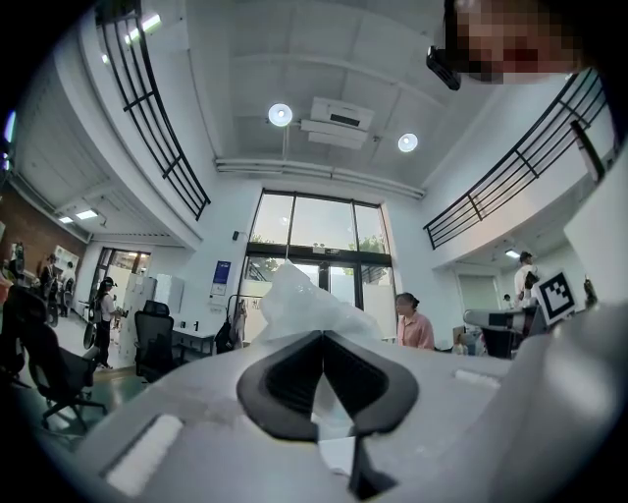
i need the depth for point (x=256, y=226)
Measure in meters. Roughly 3.193 meters from the viewpoint.
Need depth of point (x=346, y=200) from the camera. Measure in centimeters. The depth is 391.9 centimeters.
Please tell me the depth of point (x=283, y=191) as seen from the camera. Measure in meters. I'd say 3.700 meters.
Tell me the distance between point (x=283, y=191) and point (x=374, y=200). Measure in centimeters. Looks like 254.0 centimeters.
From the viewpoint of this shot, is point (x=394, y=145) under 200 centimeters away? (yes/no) no
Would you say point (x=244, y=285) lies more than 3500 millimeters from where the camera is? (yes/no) no
